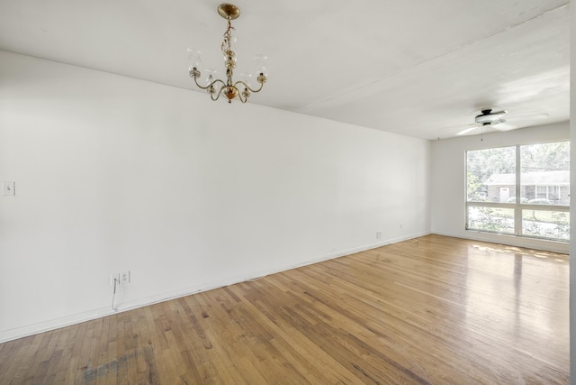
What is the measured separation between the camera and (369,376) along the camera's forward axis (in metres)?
1.69

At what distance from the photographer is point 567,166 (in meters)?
4.63

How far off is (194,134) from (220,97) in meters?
0.63

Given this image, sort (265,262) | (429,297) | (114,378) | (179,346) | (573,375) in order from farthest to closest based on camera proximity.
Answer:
1. (265,262)
2. (429,297)
3. (179,346)
4. (114,378)
5. (573,375)

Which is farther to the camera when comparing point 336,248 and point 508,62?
point 336,248

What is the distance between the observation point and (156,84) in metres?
2.80

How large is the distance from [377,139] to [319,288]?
3613 millimetres

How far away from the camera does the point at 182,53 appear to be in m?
2.20

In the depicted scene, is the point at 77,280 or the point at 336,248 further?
the point at 336,248

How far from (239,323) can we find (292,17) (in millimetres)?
2756

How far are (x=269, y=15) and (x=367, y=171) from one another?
3.93m

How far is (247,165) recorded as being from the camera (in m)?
3.47

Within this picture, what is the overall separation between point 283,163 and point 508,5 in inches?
112

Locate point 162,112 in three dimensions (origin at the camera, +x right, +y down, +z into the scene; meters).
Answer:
(-1.53, -0.97, 2.83)

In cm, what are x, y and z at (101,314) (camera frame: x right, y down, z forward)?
(-200, 130, 250)

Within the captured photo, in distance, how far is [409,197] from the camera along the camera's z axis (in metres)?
6.00

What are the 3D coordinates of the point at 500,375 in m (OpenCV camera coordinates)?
(1.55, 1.33, 1.69)

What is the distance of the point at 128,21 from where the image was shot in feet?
5.77

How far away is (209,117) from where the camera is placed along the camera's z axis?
3.14 metres

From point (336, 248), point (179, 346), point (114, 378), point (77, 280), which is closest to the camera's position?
point (114, 378)

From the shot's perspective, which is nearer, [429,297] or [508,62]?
[508,62]

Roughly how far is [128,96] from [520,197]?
7.51m

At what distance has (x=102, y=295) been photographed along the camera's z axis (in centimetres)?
250
